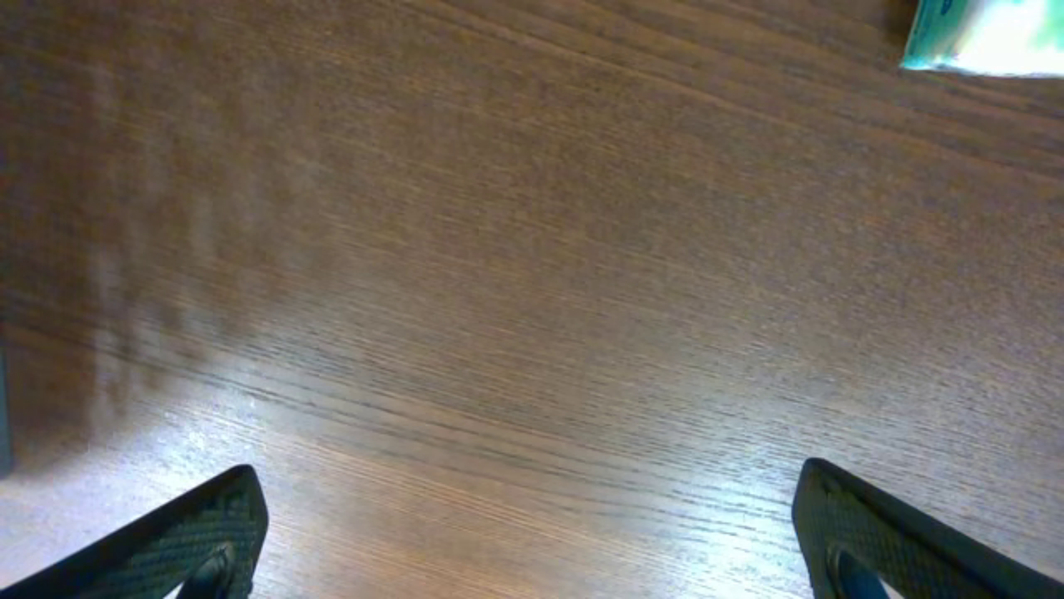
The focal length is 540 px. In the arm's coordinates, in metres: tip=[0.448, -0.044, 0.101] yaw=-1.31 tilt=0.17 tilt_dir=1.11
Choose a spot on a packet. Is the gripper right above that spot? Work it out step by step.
Packet: at (976, 35)
Where the gripper would land: (569, 294)
Offset right in the picture: about 0.095 m
Offset up in the picture: about 0.081 m
Picture right, in the arm's axes = (cos(yaw), sin(yaw)) = (cos(-1.31), sin(-1.31)) = (0.258, -0.966)
Picture up, in the arm's axes = (-sin(yaw), cos(yaw)) = (0.966, 0.258)
Move = offset right * picture right + offset up * picture up = 0.095 * (0.258, -0.966) + 0.081 * (0.966, 0.258) = (0.103, -0.071) m
New position = tip + move = (0.448, -0.044) + (0.103, -0.071) = (0.551, -0.115) m
Distance to move = sqrt(0.103^2 + (-0.071)^2) = 0.125 m
Lined up (within 0.02 m)? 0.125 >= 0.02, so no
